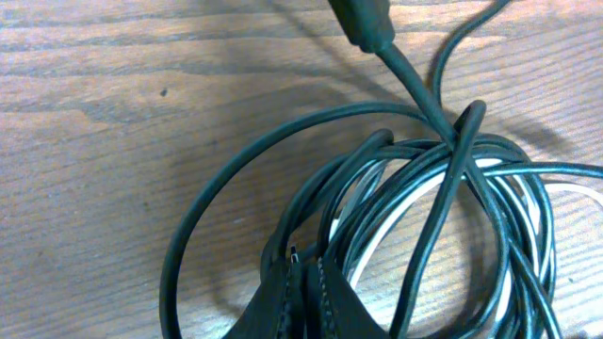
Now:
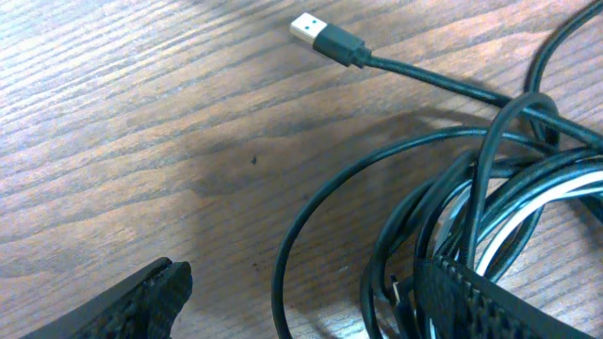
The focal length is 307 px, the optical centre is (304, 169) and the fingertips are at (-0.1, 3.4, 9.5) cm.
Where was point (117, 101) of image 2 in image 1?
out of view
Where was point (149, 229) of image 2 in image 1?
[16, 146]
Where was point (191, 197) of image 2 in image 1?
[80, 118]
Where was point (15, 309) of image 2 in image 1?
out of view
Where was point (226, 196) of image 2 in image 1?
[124, 125]
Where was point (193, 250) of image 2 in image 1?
[72, 178]
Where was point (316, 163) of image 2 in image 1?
[232, 110]
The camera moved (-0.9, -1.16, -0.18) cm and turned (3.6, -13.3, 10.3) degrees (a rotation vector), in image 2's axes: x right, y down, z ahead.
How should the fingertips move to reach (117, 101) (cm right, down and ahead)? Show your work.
Match in image 1: out of view, so can't triangulate
Depth ≈ 16.0 cm
Right of the camera ≈ -9.9 cm
Down from the camera ≈ -3.6 cm
Offset = (right, down, depth) − fingertips = (-9.9, -3.6, 16.0) − (-0.1, 3.4, 9.5) = (-9.8, -7.0, 6.5) cm
Would the fingertips close on that exact spot? no
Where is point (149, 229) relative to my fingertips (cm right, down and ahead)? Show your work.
Match in image 1: (16, 146)
Lens distortion: small
Corrected for the turn = (16, 146) rotated by (-3.6, 13.3, -10.3) degrees = (129, 205)
Shift in y = 205 − 229 = -24 px
Pixels from centre = 205 − 169 = 36 px
Depth = (focal length × move down − pixels from centre × move ahead) ÷ shift = (307 × (-1.16) − 36 × (-0.18)) ÷ (-24) = (-356.12 − (-6.48)) ÷ (-24) = -349.64 ÷ (-24) = 14.6 cm
Right of the camera = (x − centre x) × depth ÷ focal length = (149 − 304) × 14.6 ÷ 307 = -7.4 cm
Down from the camera = (y − centre y) × depth ÷ focal length = (229 − 169) × 14.6 ÷ 307 = 2.9 cm
Offset = (right, down, depth) − fingertips = (-7.4, 2.9, 14.6) − (-0.1, 3.4, 9.5) = (-7.3, -0.5, 5.1) cm
Would the fingertips close on that exact spot? no
